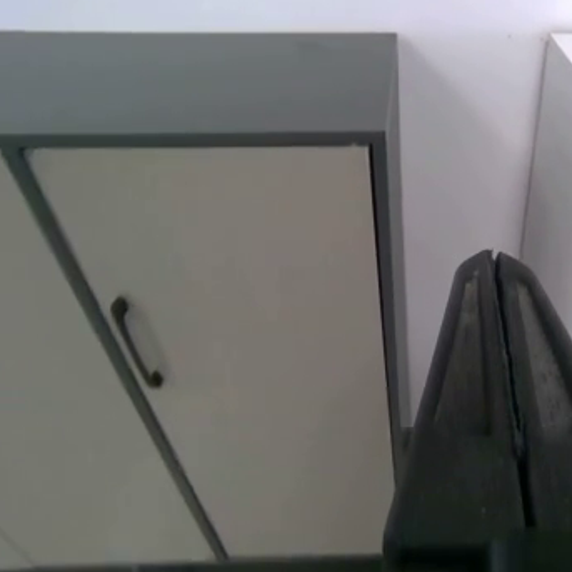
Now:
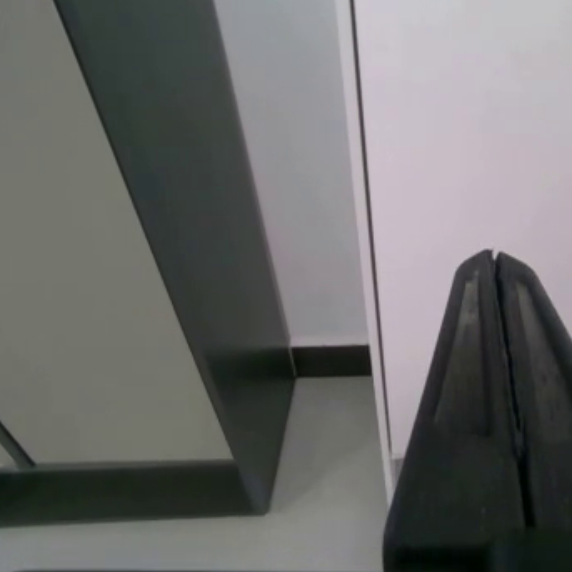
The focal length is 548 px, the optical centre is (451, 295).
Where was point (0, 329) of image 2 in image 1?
[240, 463]
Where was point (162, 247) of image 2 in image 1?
[393, 405]
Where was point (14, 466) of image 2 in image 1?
[213, 559]
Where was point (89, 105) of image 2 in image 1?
[374, 317]
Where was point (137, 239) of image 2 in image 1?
[378, 402]
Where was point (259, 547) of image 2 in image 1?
out of view
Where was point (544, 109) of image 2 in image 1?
out of view
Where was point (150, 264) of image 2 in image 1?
[382, 418]
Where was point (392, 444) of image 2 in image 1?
hidden
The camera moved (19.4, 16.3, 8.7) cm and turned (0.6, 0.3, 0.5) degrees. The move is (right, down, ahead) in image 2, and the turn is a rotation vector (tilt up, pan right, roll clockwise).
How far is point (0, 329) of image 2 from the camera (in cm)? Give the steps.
In image 1: (240, 463)
Lens distortion: too large to triangulate
Depth by eye ≈ 51.5 cm
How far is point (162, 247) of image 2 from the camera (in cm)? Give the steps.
In image 1: (393, 405)
Lens distortion: small
Corrected for the turn = (393, 405) rotated by (-0.6, -0.3, -0.5) degrees = (391, 412)
Shift in x = 391 - 162 = 229 px
Pixels from centre = 391 - 451 = -60 px
Depth = (focal length * move right - pixels from centre * move ahead) / shift = (548 * 19.4 - (-60) * 8.7) / 229 = (10631.2 - (-522)) / 229 = 11153.2 / 229 = 48.7 cm
